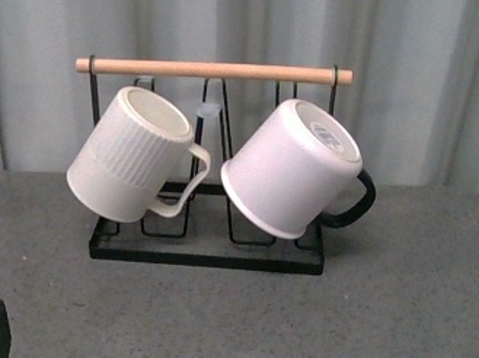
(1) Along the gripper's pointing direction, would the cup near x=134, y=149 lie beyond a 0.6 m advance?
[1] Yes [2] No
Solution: 2
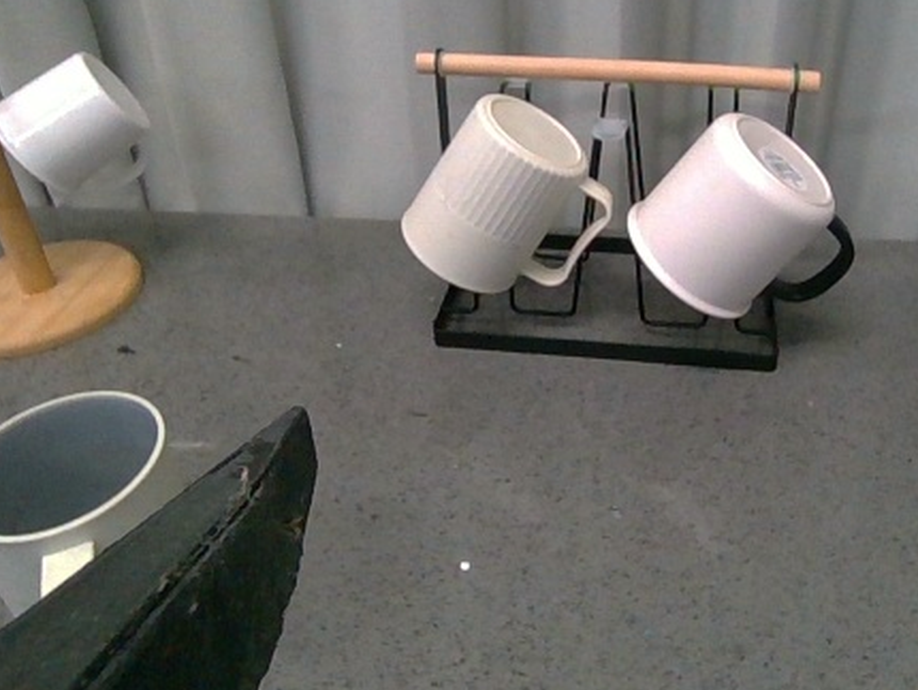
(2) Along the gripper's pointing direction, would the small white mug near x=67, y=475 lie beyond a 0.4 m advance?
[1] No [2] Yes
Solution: 1
